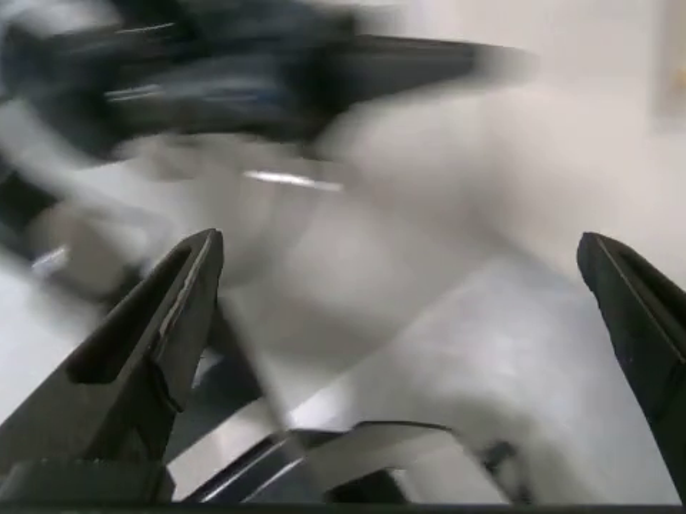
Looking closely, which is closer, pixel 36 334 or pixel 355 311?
pixel 36 334

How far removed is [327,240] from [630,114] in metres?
0.512

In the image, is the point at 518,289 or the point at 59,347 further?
the point at 518,289

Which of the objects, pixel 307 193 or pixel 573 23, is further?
pixel 307 193

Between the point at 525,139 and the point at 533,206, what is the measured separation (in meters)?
0.132

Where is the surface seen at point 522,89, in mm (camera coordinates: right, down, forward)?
(219, -205, 559)

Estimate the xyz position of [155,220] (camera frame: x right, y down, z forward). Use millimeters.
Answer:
(-275, -53, 706)

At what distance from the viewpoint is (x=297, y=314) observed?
93.1cm

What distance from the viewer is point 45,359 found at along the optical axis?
74.0 centimetres

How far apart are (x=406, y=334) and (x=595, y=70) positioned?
752mm

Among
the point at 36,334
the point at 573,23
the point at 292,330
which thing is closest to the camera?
the point at 573,23

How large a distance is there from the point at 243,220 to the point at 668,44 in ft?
1.934

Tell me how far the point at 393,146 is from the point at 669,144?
1.318 ft

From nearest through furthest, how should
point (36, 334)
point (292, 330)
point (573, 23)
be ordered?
point (573, 23), point (36, 334), point (292, 330)

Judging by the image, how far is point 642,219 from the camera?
1.667ft

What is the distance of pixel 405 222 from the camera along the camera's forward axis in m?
0.849

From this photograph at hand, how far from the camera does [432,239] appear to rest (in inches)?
35.56

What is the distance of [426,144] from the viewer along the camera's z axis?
2.515 ft

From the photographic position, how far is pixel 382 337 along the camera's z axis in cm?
105.8

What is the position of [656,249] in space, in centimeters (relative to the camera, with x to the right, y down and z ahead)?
(36.2, -0.9, 51.7)

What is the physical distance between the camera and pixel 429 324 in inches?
42.54

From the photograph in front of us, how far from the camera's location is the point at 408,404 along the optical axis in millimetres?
1003

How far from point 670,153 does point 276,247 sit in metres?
0.580
